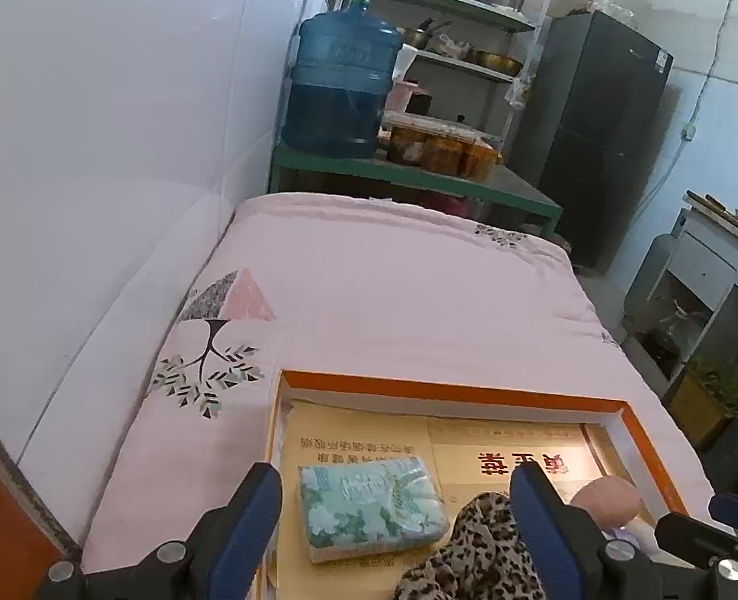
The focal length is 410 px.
Q: I'm trying to figure out if the pink pouch at (608, 494) or the surface at (388, 331) is closer to the camera. Which? Reply in plain English.
A: Pretty sure it's the pink pouch at (608, 494).
Q: In this picture, how far from the camera is the surface at (686, 364)? Reply in plain English.
A: 111.6 cm.
Q: Report the depth value at the surface at (578, 365). Reply in plain English.
A: Maybe 41.1 cm.
